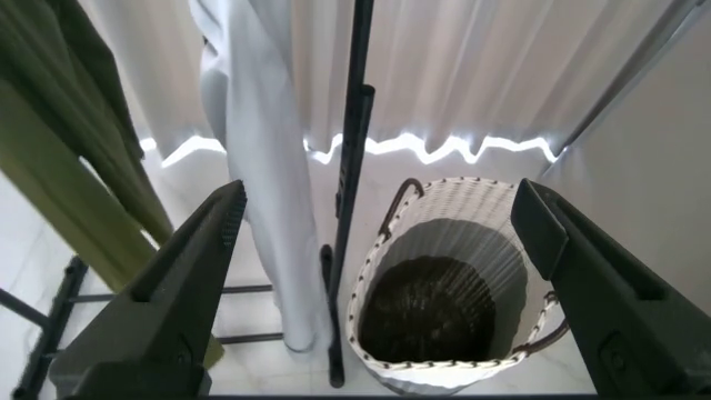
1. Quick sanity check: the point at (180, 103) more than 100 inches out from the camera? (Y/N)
N.
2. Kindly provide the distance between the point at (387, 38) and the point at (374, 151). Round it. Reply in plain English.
Approximately 19 inches.
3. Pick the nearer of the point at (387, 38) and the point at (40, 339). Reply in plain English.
Looks like the point at (40, 339).
